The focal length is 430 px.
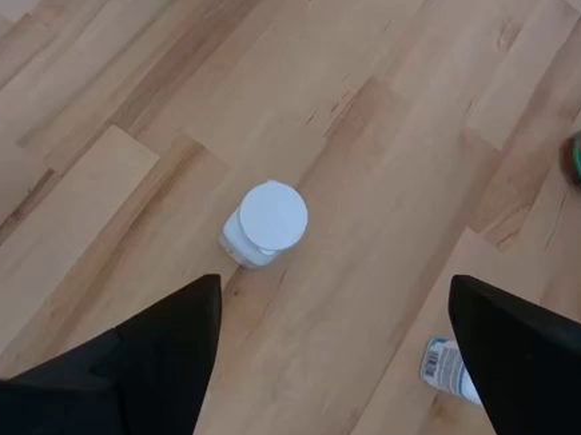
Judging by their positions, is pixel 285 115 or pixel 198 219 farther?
pixel 285 115

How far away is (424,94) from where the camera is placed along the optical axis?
1.234 feet

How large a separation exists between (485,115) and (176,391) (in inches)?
15.24

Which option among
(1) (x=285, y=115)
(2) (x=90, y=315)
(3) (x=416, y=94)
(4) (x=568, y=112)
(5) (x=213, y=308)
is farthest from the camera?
(4) (x=568, y=112)

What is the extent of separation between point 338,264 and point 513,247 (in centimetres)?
16.2

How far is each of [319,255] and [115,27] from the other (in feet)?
0.76

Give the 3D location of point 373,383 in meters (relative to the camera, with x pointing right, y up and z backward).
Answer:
(0.063, -0.127, -0.326)

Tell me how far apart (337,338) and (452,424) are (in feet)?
0.39

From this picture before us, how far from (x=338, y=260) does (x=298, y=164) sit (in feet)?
0.27

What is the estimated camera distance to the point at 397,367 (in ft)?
1.09

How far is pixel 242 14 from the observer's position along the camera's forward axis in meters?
0.35

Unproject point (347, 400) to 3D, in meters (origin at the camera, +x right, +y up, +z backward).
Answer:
(0.043, -0.137, -0.320)

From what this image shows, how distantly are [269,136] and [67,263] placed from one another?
0.17m

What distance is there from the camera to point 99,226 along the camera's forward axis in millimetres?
304

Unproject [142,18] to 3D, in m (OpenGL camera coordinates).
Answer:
(-0.113, 0.153, -0.333)

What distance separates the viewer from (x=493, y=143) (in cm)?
38.4

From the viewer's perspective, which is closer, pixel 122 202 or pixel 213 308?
pixel 213 308

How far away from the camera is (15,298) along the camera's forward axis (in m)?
0.28

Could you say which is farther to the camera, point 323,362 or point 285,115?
point 285,115

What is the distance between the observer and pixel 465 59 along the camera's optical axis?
39.2 centimetres

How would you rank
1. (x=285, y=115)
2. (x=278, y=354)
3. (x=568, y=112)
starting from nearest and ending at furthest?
(x=278, y=354) < (x=285, y=115) < (x=568, y=112)

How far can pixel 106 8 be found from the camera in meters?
0.33

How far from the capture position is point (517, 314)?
80 millimetres
